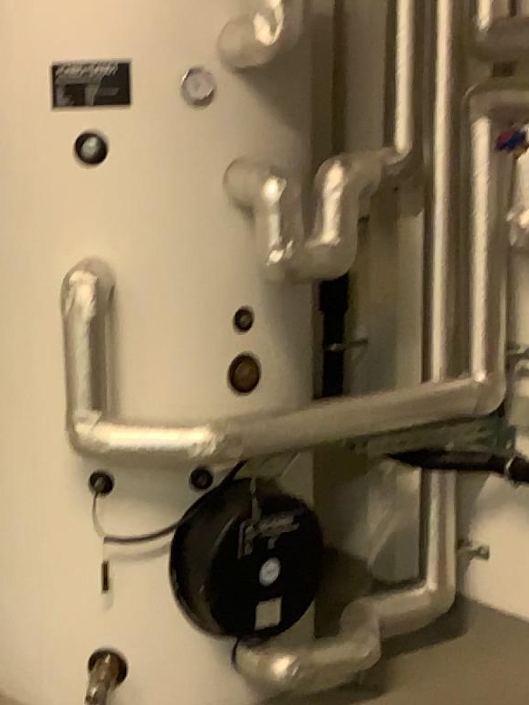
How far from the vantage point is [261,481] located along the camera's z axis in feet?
12.8

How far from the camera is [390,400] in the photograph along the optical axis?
148 inches

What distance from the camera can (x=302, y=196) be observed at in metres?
3.65

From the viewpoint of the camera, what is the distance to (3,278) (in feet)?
12.0

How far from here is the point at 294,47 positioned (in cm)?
456

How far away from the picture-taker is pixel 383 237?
4253 millimetres

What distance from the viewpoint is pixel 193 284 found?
3586mm

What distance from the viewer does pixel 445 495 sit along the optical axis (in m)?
4.21

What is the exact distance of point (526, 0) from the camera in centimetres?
393

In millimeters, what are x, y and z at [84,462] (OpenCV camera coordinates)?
(-452, 275, 3613)
